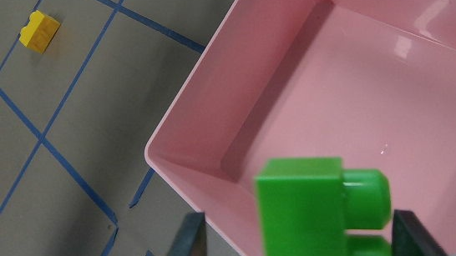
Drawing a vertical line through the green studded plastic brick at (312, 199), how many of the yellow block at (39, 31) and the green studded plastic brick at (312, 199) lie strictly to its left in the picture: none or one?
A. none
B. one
B
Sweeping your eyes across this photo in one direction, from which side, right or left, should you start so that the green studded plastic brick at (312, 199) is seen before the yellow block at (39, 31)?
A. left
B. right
B
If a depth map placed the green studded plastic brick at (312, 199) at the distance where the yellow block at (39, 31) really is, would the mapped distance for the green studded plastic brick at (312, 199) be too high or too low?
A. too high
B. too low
A
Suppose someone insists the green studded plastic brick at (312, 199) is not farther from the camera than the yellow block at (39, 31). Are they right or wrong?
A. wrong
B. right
B
